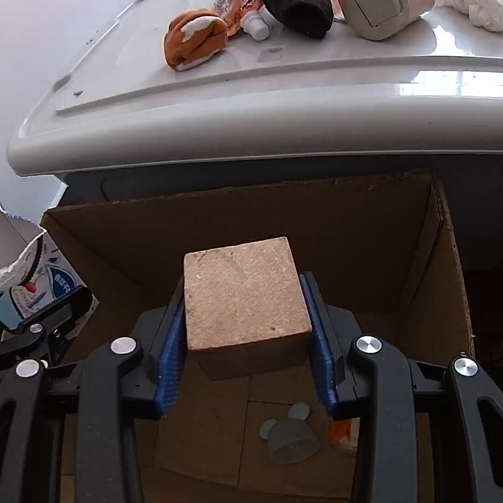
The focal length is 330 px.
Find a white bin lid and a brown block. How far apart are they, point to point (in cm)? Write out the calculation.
White bin lid: pixel (351, 100), depth: about 17.3 cm
Brown block: pixel (245, 303), depth: about 9.2 cm
Difference in the image plane: about 10.5 cm
Depth difference = 17.3 - 9.2 = 8.1 cm
Distance = sqrt(difference in the image plane^2 + depth difference^2) = sqrt(10.5^2 + 8.1^2) = 13.3 cm
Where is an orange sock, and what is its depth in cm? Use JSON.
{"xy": [194, 39], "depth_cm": 23.9}
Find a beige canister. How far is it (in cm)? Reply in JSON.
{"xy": [386, 0], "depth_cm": 17.7}
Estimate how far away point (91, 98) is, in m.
0.29
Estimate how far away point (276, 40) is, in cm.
25.0
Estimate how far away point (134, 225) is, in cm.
29.3
